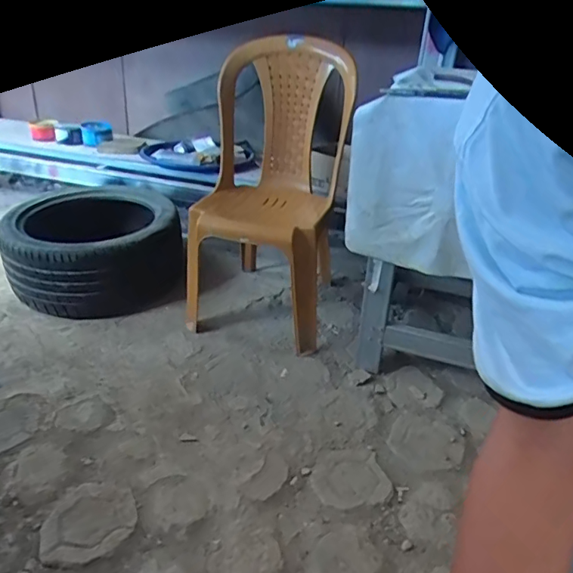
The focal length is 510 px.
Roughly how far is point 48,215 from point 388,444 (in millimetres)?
1659

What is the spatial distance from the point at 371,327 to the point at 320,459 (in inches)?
16.60

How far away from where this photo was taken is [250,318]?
179.8 centimetres

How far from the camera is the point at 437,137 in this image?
120.7cm

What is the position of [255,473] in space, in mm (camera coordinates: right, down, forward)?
(-73, 445, 1215)

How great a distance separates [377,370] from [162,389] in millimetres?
641

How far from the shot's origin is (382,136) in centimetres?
122.3

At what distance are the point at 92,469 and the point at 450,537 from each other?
82.3 cm

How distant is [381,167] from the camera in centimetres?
125.5

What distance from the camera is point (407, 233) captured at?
128.7 centimetres

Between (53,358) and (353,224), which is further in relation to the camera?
(53,358)

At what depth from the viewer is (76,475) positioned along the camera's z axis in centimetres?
119.7

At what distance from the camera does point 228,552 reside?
1046mm

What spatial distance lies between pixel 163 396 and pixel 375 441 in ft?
1.974

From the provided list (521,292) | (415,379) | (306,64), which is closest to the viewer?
(521,292)

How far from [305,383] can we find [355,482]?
0.384 metres

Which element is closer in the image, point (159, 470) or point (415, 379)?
point (159, 470)

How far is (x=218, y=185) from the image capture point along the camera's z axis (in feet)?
5.641

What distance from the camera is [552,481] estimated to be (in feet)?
1.230

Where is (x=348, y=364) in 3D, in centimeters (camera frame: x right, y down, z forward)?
(19.1, 24.3, 158.4)

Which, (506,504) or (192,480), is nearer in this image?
(506,504)

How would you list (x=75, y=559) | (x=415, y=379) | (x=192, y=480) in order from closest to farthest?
(x=75, y=559) → (x=192, y=480) → (x=415, y=379)

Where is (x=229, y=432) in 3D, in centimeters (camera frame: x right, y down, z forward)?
(-14.9, 38.1, 133.7)
